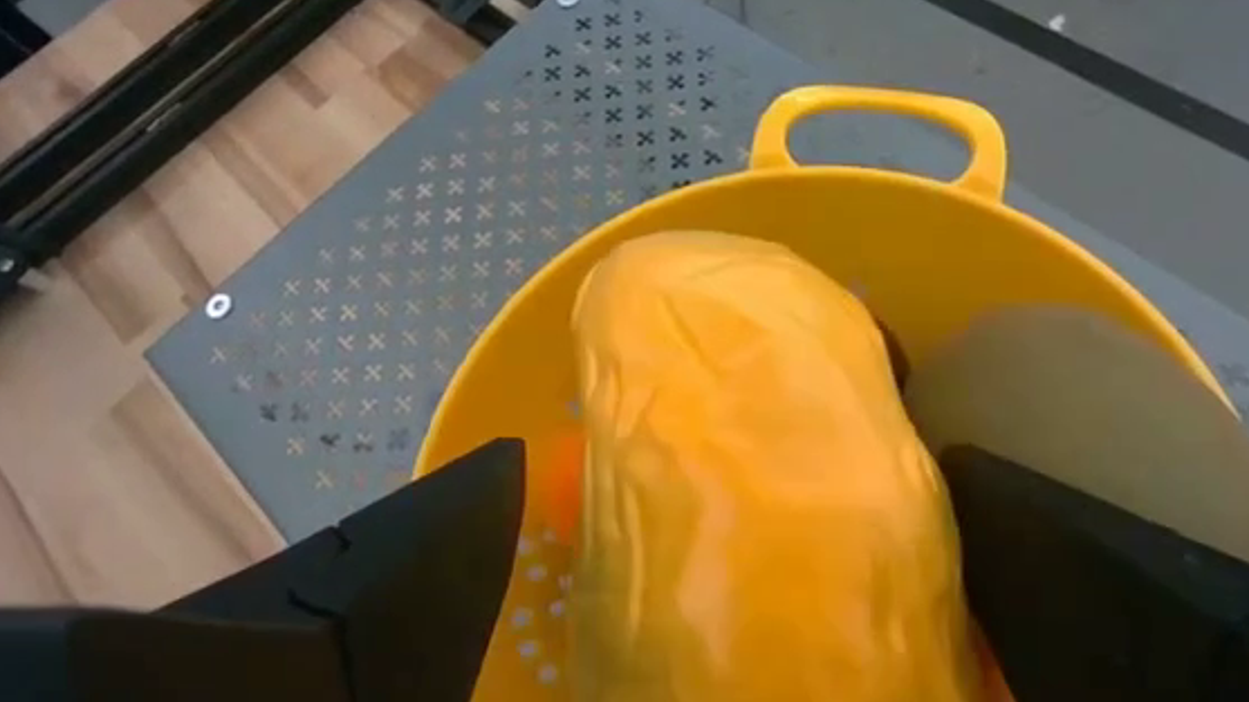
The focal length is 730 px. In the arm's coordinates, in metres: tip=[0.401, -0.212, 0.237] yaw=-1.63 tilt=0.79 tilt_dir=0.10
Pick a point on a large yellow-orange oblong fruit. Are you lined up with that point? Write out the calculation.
Large yellow-orange oblong fruit: pixel (747, 451)
Spot straight below the gripper: (746, 467)
Error right in the picture ≈ 0.002 m
Error up in the picture ≈ -0.003 m
Picture right, in the arm's axes = (cos(yaw), sin(yaw)) = (cos(-1.63), sin(-1.63)) = (-0.059, -0.998)
Picture up, in the arm's axes = (-sin(yaw), cos(yaw)) = (0.998, -0.059)
Move = error right · picture right + error up · picture up = 0.002 · (-0.059, -0.998) + (-0.003) · (0.998, -0.059) = (-0.003, -0.002) m
Target = tip + move = (0.401, -0.212) + (-0.003, -0.002) = (0.398, -0.214) m
Length of the move = √((-0.003)² + (-0.002)²) = 0.004 m
Lined up (within 0.02 m)? 0.004 < 0.02, so yes
